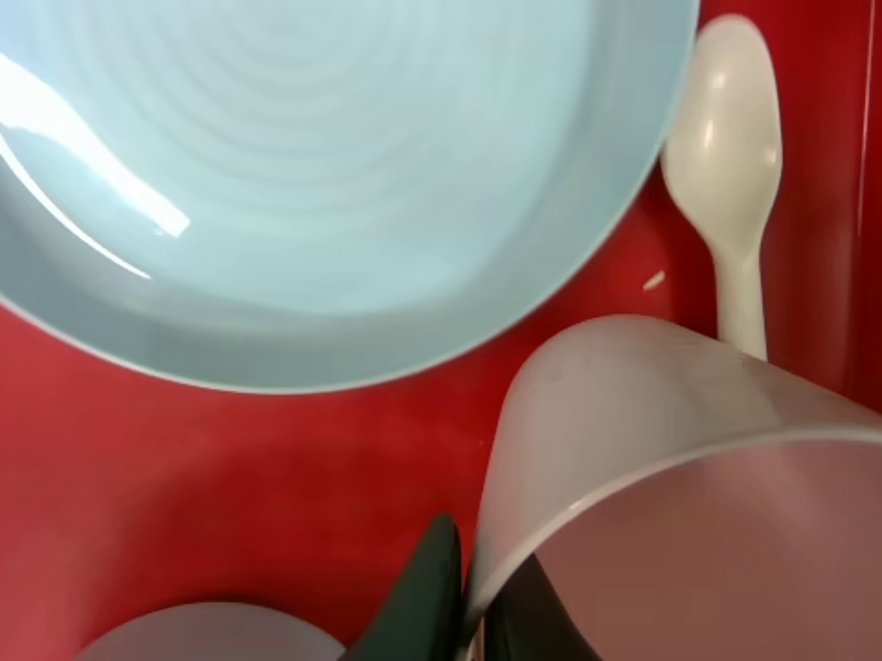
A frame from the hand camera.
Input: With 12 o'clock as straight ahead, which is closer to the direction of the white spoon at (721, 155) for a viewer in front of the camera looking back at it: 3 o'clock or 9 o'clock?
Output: 9 o'clock
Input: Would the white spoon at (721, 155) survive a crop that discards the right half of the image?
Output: No
